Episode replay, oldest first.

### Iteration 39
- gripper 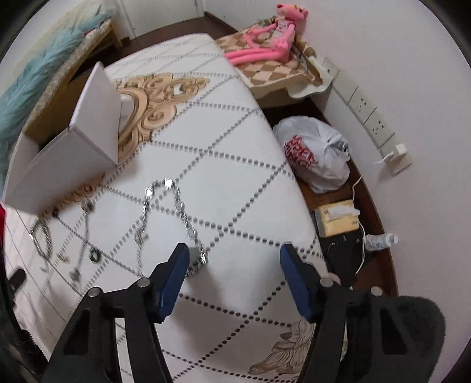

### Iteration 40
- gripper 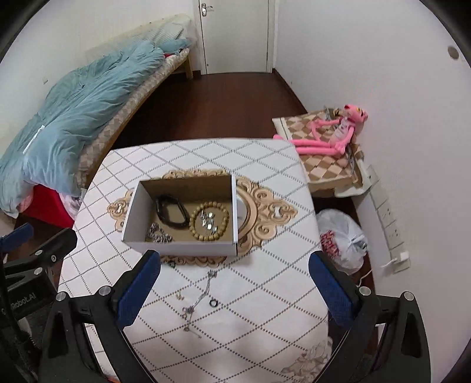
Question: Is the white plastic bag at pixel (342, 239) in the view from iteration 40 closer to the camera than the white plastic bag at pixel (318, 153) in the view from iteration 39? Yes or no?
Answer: no

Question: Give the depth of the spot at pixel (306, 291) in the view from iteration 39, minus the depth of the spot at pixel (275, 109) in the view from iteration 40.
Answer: -1.321 metres

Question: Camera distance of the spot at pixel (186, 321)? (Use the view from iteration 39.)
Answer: 0.112 metres

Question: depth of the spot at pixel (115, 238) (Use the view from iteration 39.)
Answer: 0.133 metres

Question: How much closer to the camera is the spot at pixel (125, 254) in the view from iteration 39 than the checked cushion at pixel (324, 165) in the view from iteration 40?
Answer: 0.582 metres

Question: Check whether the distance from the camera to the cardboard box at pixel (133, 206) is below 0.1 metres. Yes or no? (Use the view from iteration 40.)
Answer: no

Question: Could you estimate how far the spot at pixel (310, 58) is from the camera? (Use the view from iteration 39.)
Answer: 0.472 metres

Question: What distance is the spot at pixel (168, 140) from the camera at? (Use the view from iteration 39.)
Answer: 0.159 metres

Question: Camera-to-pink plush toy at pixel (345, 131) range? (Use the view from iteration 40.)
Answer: 0.643 metres

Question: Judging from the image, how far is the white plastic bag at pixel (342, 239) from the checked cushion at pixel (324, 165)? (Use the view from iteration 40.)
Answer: 0.325 metres

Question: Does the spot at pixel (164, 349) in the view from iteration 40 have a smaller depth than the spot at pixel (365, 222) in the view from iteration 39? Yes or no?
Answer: yes

